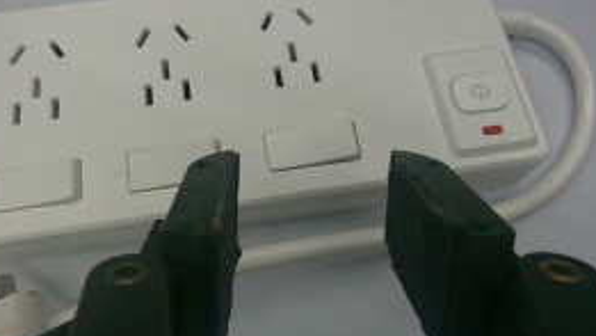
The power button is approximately 1.7 cm in width.
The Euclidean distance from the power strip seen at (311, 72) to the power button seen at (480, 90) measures 5.6 cm.
